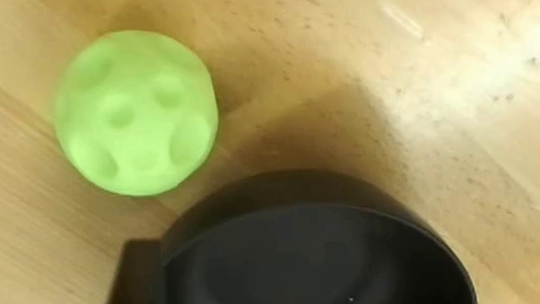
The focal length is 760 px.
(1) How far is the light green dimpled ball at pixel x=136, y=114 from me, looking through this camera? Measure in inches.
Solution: 10.9 in
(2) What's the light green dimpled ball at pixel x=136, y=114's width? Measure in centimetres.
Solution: 6.3 cm
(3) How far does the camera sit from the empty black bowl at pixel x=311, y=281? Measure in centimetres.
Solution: 40.3 cm
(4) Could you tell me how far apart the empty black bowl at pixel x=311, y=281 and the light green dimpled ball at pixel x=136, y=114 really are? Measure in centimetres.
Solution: 16.0 cm
